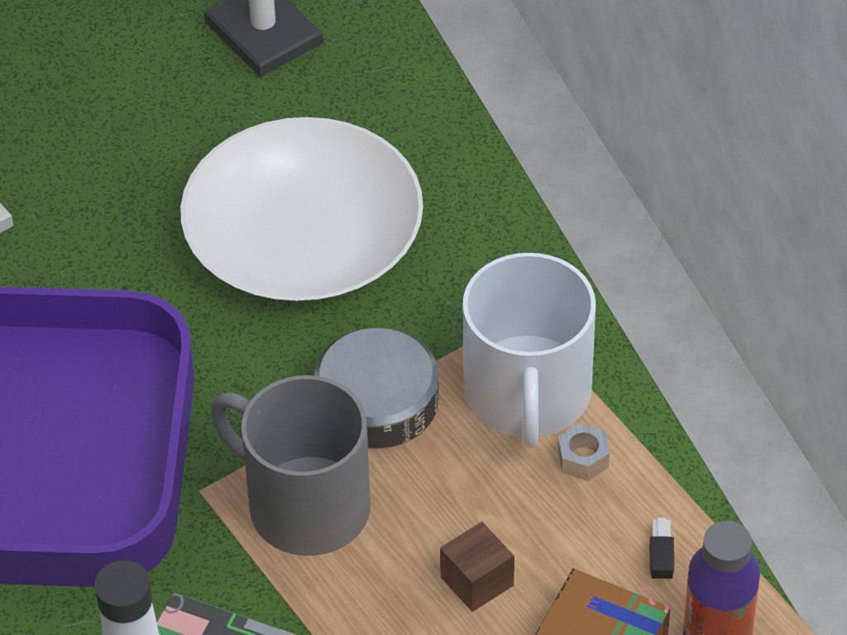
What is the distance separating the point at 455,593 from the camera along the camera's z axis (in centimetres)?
203.4

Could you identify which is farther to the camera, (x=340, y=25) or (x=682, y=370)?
(x=682, y=370)

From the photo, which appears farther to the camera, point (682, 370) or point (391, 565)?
point (682, 370)

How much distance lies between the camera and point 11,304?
216.1 cm

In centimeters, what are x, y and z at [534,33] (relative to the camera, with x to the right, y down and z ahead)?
(11.8, -30.0, 327.0)

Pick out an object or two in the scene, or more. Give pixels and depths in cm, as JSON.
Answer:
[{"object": "mug", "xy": [300, 442], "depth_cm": 208.7}, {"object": "bowl", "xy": [301, 208], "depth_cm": 224.4}]

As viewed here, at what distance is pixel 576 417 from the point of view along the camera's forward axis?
212.0 cm

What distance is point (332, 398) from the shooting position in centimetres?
204.3

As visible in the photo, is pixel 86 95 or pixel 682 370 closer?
pixel 86 95

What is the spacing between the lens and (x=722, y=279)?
2.976 meters

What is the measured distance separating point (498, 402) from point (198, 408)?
21.1 centimetres

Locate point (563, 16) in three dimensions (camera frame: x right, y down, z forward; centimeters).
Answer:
(14.3, -30.8, 316.2)

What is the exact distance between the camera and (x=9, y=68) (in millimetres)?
2342

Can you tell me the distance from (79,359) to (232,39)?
31.4 centimetres

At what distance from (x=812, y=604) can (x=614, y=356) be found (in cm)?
73.4

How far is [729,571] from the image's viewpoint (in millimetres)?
1924

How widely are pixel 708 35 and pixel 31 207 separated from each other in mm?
789

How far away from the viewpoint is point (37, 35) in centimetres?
236.3
